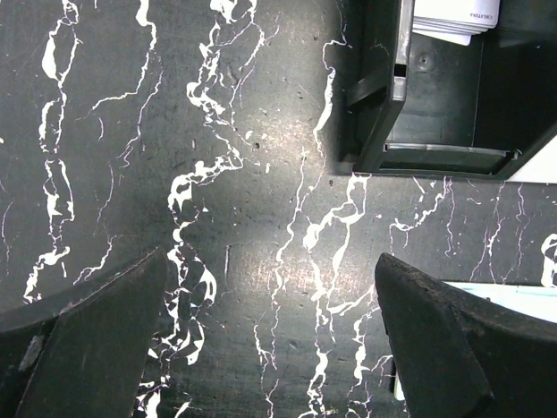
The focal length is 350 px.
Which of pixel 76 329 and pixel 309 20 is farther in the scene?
pixel 309 20

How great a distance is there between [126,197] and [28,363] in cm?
20.5

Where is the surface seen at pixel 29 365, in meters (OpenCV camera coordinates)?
(-0.047, 0.030, 0.065)

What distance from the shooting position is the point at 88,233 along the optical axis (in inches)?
10.01

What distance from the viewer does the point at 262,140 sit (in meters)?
0.265

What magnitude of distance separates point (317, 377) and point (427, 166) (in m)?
0.190

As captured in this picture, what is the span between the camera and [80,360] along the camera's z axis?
0.082m

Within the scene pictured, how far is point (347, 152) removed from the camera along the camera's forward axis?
0.901 feet

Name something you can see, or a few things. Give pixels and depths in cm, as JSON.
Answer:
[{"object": "trays", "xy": [433, 95], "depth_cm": 27.7}]

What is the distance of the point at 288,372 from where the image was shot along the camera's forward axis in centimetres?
28.5

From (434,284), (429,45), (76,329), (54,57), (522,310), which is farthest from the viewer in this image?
(522,310)

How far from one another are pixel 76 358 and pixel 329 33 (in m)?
0.263

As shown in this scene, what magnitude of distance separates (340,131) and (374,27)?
74 mm

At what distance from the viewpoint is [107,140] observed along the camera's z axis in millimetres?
250

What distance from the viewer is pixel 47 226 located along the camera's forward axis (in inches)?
9.84

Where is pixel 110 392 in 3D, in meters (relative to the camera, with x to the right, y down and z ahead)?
(-0.048, 0.052, 0.097)

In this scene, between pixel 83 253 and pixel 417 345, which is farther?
pixel 83 253

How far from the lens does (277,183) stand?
270 mm
